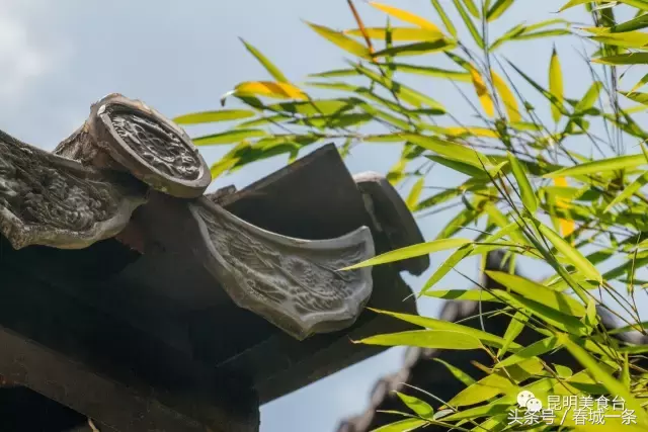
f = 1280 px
The length of the circular tile end cap at <149, 146> is about 115 millimetres.
From where the picture was taken, the circular tile end cap at <149, 146> is about 1052 millimetres away.
The actual length of the green bamboo leaf at <450, 328> is close to 123 millimetres.
